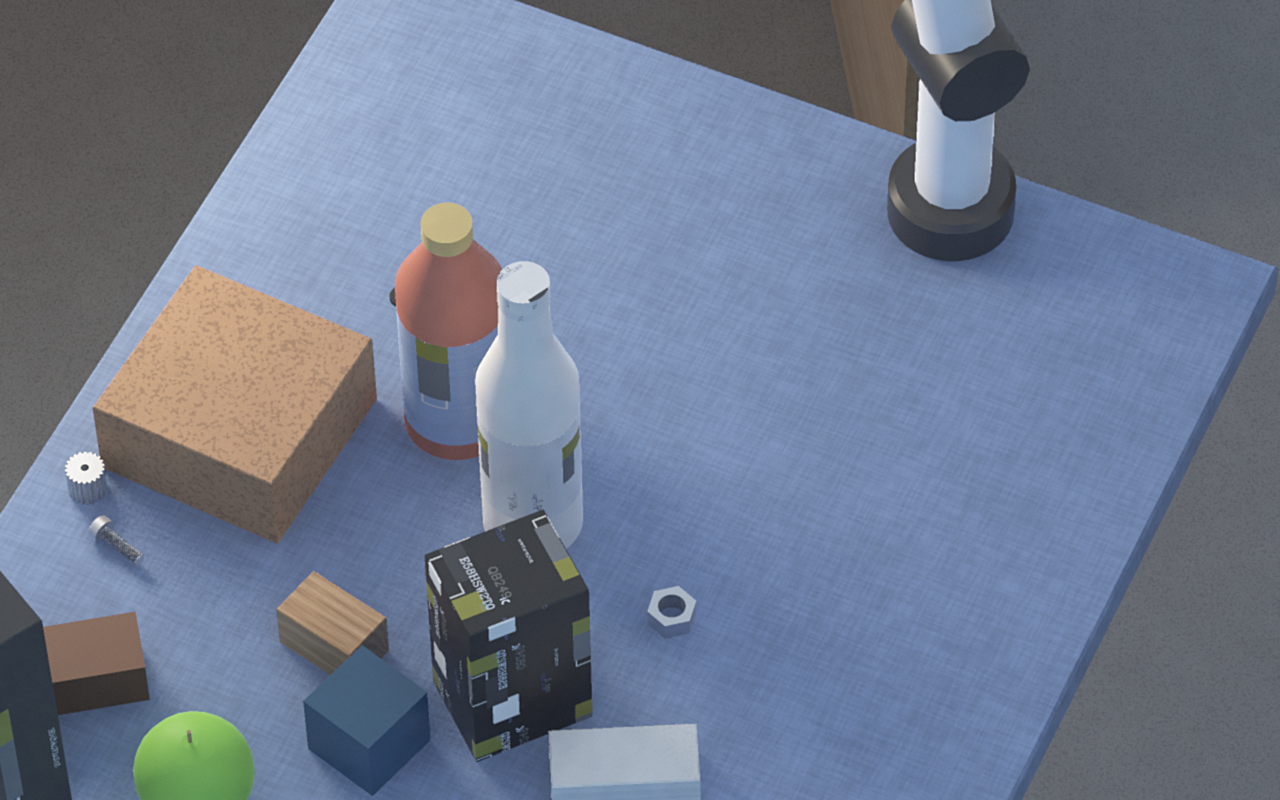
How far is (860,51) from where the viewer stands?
451.6cm

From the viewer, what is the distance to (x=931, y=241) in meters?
3.445

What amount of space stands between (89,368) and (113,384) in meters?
1.137

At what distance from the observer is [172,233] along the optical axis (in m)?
4.544

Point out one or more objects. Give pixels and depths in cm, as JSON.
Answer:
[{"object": "box", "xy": [509, 635], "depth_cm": 315.8}, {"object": "block", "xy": [96, 663], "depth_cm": 324.8}]

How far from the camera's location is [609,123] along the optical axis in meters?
3.530

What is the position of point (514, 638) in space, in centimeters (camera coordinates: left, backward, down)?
(7.1, -316.3, 13.5)

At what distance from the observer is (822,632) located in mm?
3298

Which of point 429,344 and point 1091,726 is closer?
point 429,344

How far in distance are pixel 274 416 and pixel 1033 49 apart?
4.830ft

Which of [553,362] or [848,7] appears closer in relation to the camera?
[553,362]

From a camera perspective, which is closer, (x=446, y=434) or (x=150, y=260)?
(x=446, y=434)

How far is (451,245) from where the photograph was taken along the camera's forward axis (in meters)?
3.235

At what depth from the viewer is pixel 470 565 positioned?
3169 mm

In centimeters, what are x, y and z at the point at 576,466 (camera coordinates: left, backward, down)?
(3.7, -328.5, 3.9)

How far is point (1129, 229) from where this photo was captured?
3.476 metres

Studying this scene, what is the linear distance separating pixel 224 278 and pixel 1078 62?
4.660 feet

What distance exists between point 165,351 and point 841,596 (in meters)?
0.430
